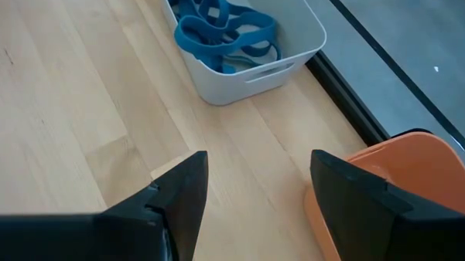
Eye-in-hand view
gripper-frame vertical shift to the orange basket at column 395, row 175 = Down 10.5 centimeters.
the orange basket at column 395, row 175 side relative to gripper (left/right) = Right.
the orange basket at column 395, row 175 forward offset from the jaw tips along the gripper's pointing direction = 15.5 centimeters.
